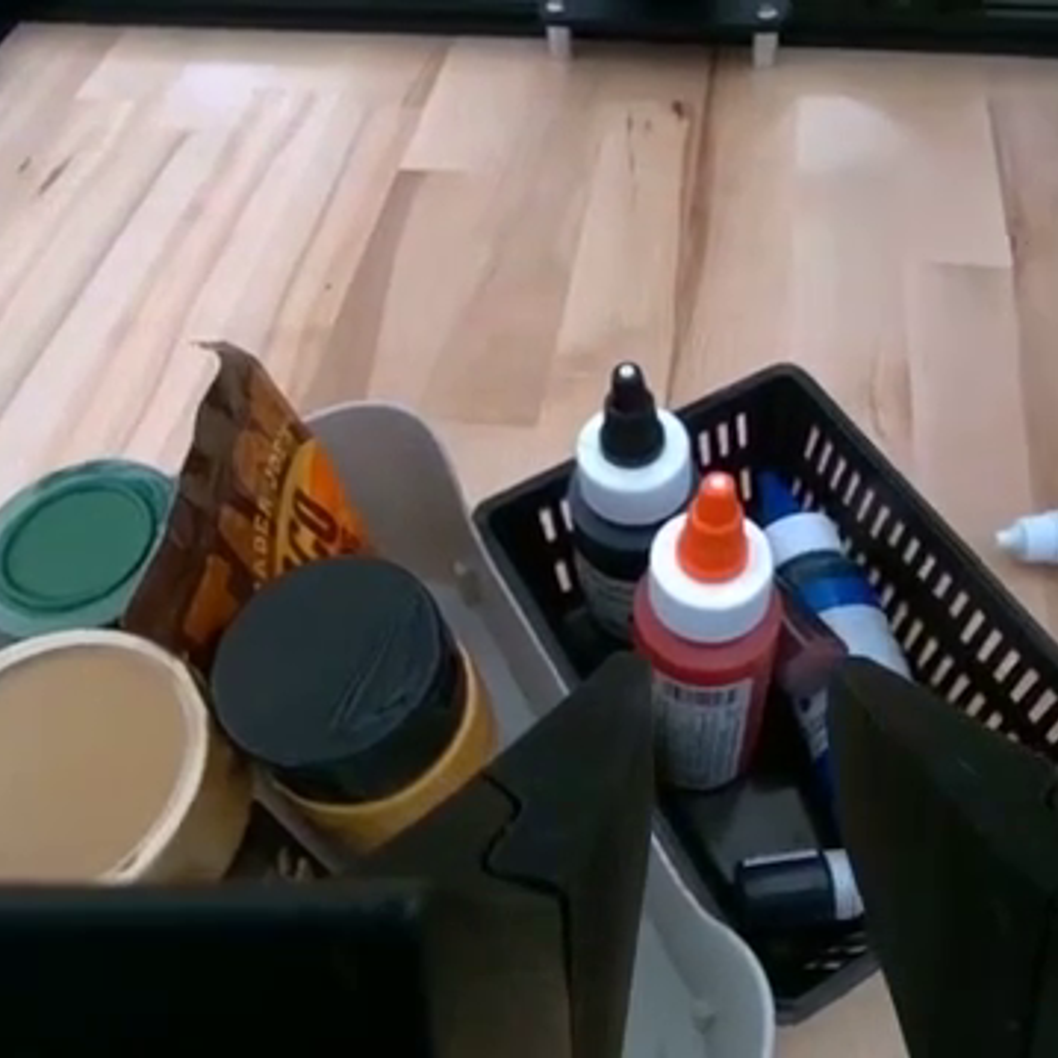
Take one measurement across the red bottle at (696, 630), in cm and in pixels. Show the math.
Actual size ~ 3.3 cm
Opposite edges: (635, 630), (776, 630)
Size in pixels = 776 - 635 = 141 px
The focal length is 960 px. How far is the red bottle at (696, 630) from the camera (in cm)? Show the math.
Depth = focal length * actual size / size in pixels = 960 * 3.3 / 141 = 22.5 cm
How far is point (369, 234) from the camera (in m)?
0.42
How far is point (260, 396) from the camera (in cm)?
21.9
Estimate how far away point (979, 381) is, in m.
0.37
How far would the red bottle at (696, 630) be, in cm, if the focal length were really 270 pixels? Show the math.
Depth = focal length * actual size / size in pixels = 270 * 3.3 / 141 = 6.3 cm
